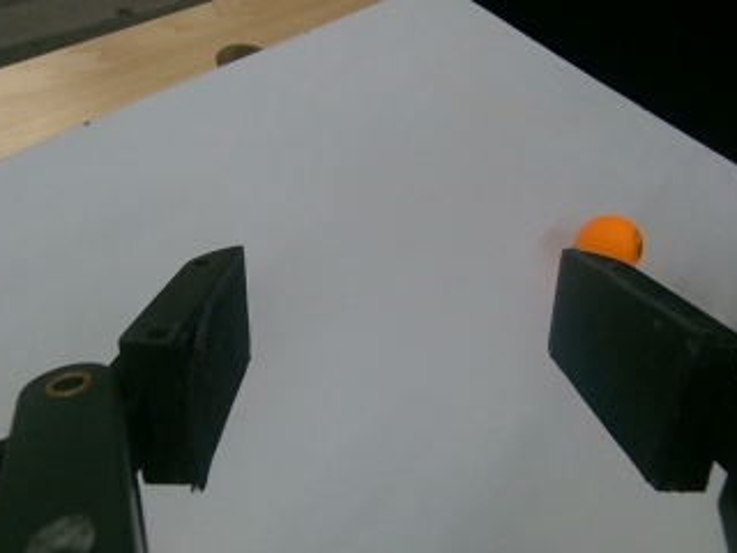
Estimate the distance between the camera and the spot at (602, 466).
10.3 inches
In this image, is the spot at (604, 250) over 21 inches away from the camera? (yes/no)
no
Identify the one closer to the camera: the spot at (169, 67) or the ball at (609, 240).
the ball at (609, 240)
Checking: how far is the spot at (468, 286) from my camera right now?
12.1 inches
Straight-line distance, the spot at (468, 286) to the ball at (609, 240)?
3.6 inches
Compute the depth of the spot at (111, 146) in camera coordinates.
11.9 inches
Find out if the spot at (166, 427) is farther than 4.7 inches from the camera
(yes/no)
no
